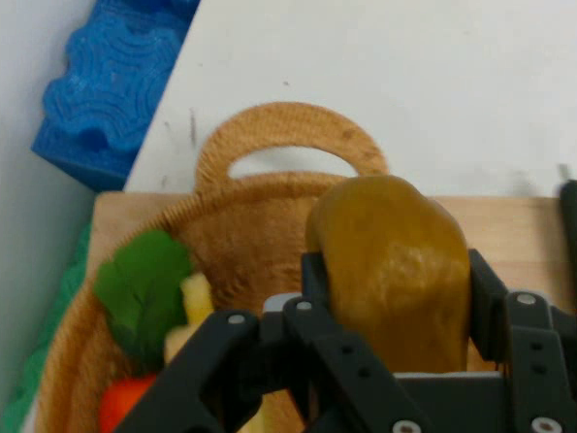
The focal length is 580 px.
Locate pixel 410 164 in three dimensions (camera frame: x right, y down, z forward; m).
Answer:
(0.088, -0.038, 0.422)

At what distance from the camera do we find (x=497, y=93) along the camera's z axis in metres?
0.431

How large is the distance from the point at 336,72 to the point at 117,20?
21.7cm

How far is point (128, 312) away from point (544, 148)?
11.95 inches

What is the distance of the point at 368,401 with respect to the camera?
10.0 cm

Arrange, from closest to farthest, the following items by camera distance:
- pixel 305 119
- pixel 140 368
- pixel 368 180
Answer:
pixel 368 180
pixel 305 119
pixel 140 368

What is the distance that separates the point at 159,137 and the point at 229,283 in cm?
13.4

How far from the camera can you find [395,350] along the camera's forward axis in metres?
0.160

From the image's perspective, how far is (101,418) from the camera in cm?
33.7

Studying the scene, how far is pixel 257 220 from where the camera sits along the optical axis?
353 mm

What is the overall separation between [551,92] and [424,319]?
13.07 inches

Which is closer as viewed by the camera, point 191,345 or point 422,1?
point 191,345

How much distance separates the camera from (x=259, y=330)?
0.145 m

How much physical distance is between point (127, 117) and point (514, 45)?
1.034 ft

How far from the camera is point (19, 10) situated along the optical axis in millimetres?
480

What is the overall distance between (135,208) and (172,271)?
4.20 inches

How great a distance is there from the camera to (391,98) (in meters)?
0.436

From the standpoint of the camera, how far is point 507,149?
0.421 m

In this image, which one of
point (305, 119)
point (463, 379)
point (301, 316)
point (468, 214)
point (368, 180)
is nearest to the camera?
point (463, 379)

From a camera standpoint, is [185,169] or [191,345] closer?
[191,345]

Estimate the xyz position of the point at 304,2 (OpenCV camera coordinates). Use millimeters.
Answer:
(12, -168, 461)

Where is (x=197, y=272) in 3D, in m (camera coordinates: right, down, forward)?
(-0.056, 0.034, 0.360)

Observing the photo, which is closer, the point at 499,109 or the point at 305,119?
the point at 305,119
